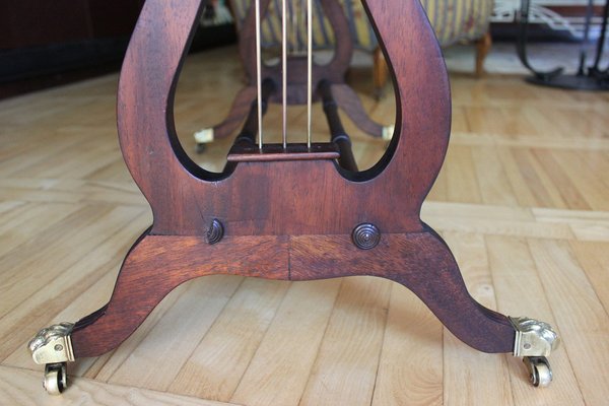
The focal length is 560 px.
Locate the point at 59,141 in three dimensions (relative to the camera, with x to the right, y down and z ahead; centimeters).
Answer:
(-59, -15, 135)

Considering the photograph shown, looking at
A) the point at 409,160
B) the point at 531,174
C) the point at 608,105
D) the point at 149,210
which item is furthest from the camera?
the point at 608,105

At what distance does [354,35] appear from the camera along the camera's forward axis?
1.82 metres

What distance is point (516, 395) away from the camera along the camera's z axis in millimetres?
474

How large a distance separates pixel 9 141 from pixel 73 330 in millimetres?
1030

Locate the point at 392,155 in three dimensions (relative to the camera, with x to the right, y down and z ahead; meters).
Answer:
(0.07, -0.04, 0.46)

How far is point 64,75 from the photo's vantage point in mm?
2213

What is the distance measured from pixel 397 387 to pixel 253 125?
46 cm

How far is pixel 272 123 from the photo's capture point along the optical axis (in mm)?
1497

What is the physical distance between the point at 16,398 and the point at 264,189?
10.9 inches

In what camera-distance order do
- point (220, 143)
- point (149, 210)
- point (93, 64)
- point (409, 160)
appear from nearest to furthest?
1. point (409, 160)
2. point (149, 210)
3. point (220, 143)
4. point (93, 64)

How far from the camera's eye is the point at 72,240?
2.63 feet

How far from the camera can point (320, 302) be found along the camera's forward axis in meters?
0.63

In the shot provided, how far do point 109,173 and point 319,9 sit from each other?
1018 millimetres

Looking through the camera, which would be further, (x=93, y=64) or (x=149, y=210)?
(x=93, y=64)

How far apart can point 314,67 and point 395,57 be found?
0.81 meters

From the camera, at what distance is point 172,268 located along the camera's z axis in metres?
0.48

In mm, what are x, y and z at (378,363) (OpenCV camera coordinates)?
(68, 149, 518)

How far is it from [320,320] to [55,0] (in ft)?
6.67

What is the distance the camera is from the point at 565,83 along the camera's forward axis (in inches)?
78.5

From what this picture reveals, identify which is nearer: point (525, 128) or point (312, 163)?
point (312, 163)

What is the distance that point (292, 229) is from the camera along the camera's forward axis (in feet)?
1.57

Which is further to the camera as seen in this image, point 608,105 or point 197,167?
point 608,105
